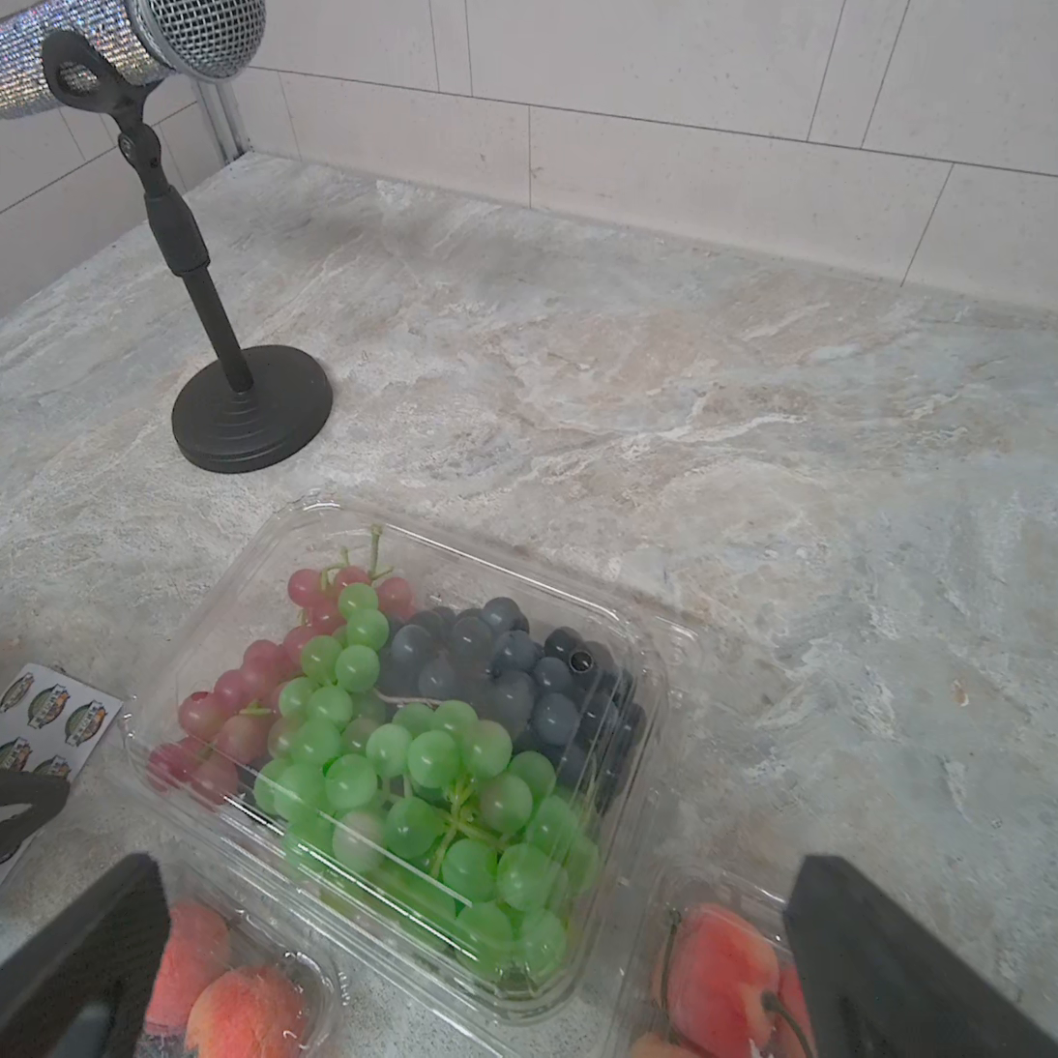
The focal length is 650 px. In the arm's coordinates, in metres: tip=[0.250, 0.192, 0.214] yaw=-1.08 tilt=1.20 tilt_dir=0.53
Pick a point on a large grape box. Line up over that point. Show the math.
Large grape box: at (396, 725)
Where the gripper would land: (531, 1031)
Error right in the picture ≈ -0.044 m
Error up in the picture ≈ 0.083 m
Picture right, in the arm's axes = (cos(yaw), sin(yaw)) = (cos(-1.08), sin(-1.08)) = (0.471, -0.882)
Picture up, in the arm's axes = (-sin(yaw), cos(yaw)) = (0.882, 0.471)
Move = error right × picture right + error up × picture up = -0.044 × (0.471, -0.882) + 0.083 × (0.882, 0.471) = (0.052, 0.078) m
Target = tip + move = (0.250, 0.192) + (0.052, 0.078) = (0.302, 0.270) m
Length of the move = √(0.052² + 0.078²) = 0.094 m
Lined up already (within 0.02 m)? 0.094 ≥ 0.02, so no
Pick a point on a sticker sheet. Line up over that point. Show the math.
Sticker sheet: at (42, 729)
Where the gripper would land: (531, 1031)
Error right in the picture ≈ -0.255 m
Error up in the picture ≈ 0.125 m
Picture right, in the arm's axes = (cos(yaw), sin(yaw)) = (cos(-1.08), sin(-1.08)) = (0.471, -0.882)
Picture up, in the arm's axes = (-sin(yaw), cos(yaw)) = (0.882, 0.471)
Move = error right × picture right + error up × picture up = -0.255 × (0.471, -0.882) + 0.125 × (0.882, 0.471) = (-0.010, 0.284) m
Target = tip + move = (0.250, 0.192) + (-0.010, 0.284) = (0.240, 0.476) m
Length of the move = √((-0.010)² + 0.284²) = 0.284 m
Lined up already (within 0.02 m)? 0.284 ≥ 0.02, so no
